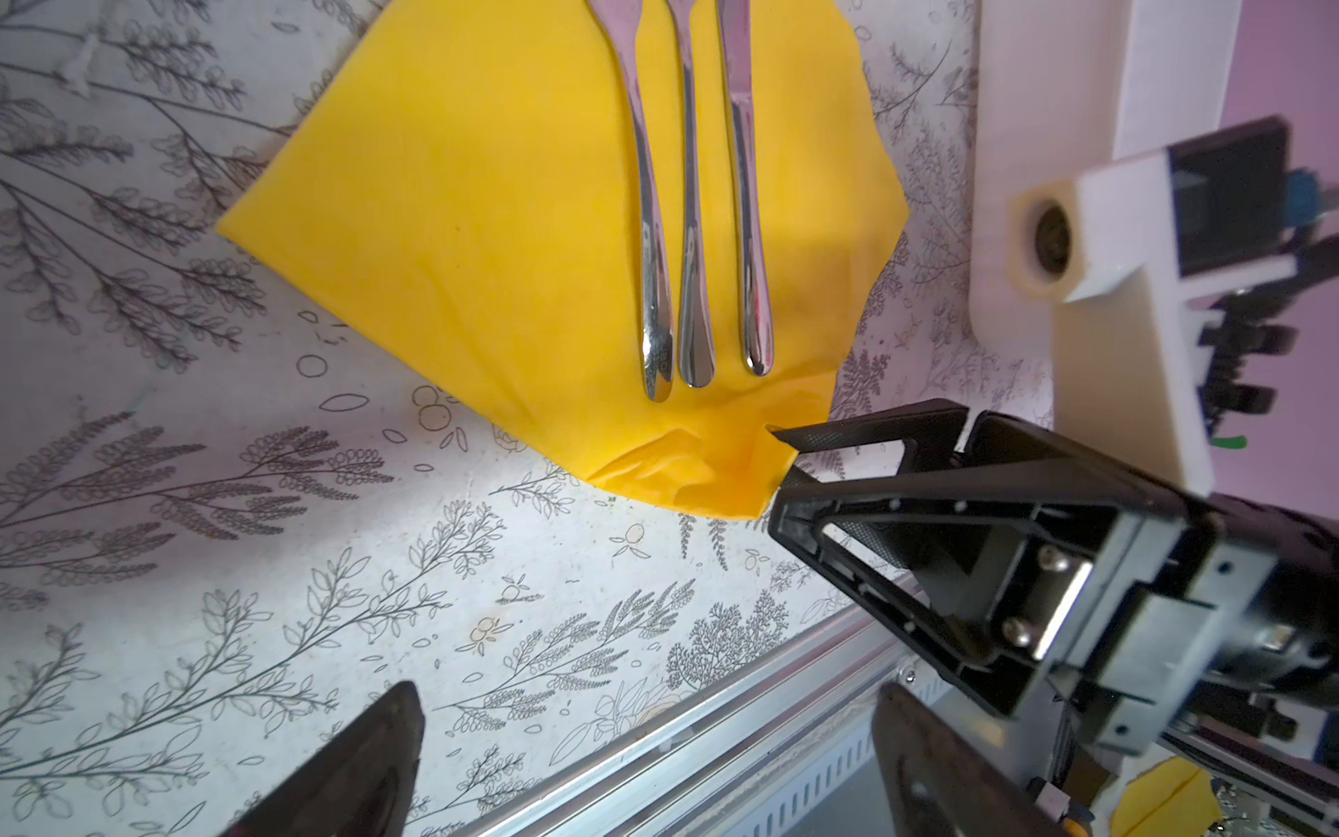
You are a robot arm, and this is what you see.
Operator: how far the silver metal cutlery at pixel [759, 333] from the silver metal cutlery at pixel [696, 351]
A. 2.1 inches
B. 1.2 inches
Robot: B
